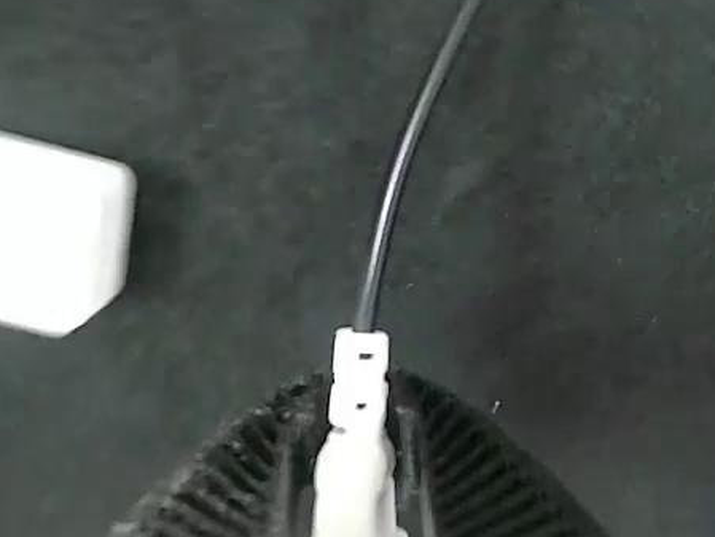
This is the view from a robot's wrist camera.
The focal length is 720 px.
I need to know which is nearer the camera, the white outlet socket seen at (8, 244) or the plug seen at (352, 483).
1. the white outlet socket 2. the plug
2. the plug
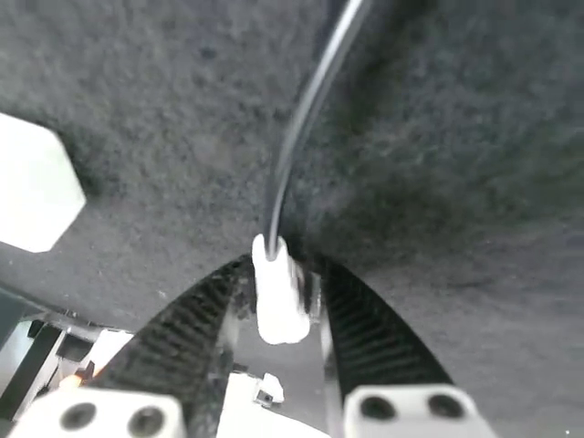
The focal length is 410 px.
I need to know which is nearer the camera, the spot at pixel (362, 183) or the small white plug seen at (278, 305).
1. the small white plug seen at (278, 305) 2. the spot at pixel (362, 183)
2. the spot at pixel (362, 183)
